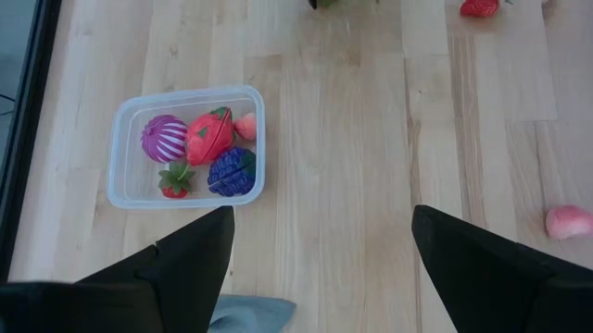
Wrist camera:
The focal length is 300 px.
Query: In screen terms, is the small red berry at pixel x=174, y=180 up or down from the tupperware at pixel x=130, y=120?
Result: down
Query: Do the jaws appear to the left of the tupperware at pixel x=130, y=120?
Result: no
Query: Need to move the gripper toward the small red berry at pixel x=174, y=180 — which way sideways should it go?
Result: left
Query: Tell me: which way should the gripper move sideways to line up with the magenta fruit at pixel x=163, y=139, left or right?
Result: left
